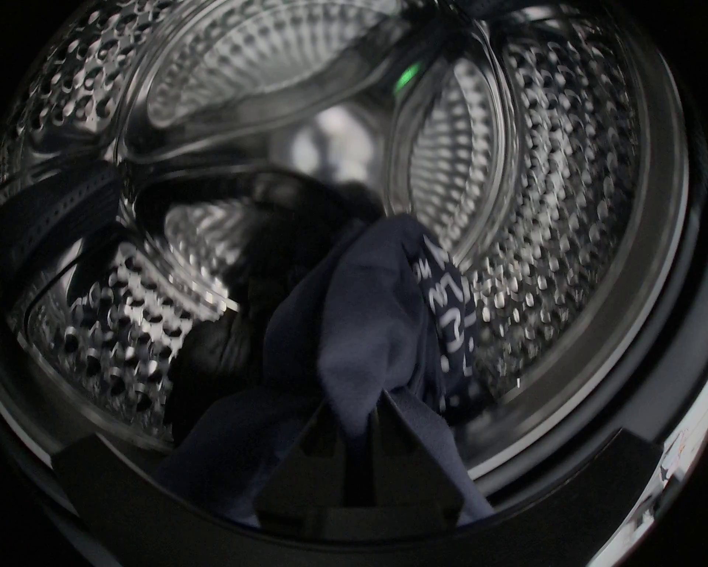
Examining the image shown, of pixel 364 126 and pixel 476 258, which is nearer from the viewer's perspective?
pixel 364 126

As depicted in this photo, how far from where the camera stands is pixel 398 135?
144 millimetres

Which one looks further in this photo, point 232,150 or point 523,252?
point 523,252

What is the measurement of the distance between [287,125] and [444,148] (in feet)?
0.551

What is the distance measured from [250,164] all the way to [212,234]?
0.335ft

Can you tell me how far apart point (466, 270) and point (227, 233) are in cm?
34.6

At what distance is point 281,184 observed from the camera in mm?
155

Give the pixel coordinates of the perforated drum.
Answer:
[567,192]

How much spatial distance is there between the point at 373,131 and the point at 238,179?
12.7 cm

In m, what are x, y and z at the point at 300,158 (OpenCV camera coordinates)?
(-0.046, -0.106, 0.143)

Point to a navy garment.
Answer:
(369,325)

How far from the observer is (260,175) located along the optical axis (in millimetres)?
145

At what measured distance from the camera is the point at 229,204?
0.532 feet

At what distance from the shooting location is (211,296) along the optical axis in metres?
0.232

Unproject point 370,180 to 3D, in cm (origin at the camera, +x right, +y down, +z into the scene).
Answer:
(1.5, -9.5, 16.6)

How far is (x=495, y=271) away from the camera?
241 millimetres

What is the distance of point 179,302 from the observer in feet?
0.618

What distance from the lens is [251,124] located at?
4.55 inches

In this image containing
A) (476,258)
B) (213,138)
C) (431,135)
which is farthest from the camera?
(476,258)
